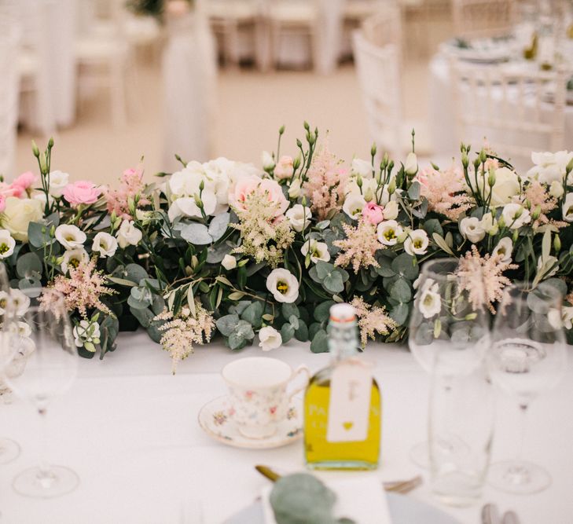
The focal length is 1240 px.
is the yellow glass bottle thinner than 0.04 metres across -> Nope.
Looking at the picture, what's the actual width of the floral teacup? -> 0.1 metres.
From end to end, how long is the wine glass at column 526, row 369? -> 0.2 metres.
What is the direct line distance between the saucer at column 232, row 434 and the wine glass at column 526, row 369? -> 0.3 metres.
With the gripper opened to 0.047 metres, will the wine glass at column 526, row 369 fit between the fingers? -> Nope.
